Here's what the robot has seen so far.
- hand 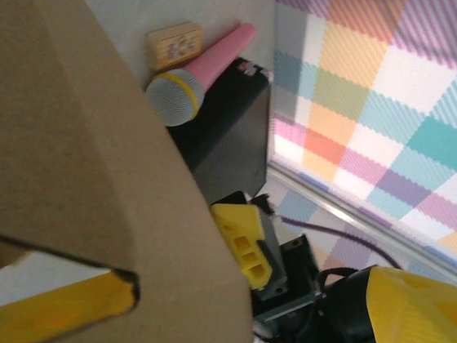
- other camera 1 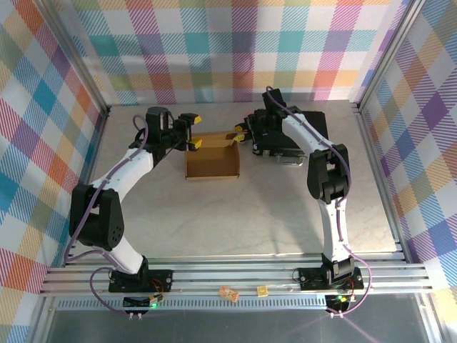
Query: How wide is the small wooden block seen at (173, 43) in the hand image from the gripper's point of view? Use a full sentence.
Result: The true width of the small wooden block seen at (173, 43) in the hand image is 3.3 cm.
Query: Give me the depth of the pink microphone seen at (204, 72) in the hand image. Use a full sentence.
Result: In camera coordinates, the pink microphone seen at (204, 72) in the hand image has a depth of 32.4 cm.
